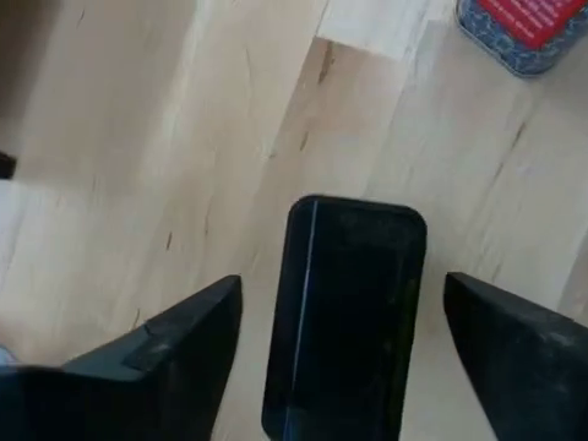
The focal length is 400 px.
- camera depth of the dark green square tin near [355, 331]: 8.2 cm
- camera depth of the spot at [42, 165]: 18.4 cm
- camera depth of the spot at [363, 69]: 16.5 cm
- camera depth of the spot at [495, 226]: 15.6 cm
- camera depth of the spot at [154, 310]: 17.5 cm
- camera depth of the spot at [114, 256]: 17.8 cm
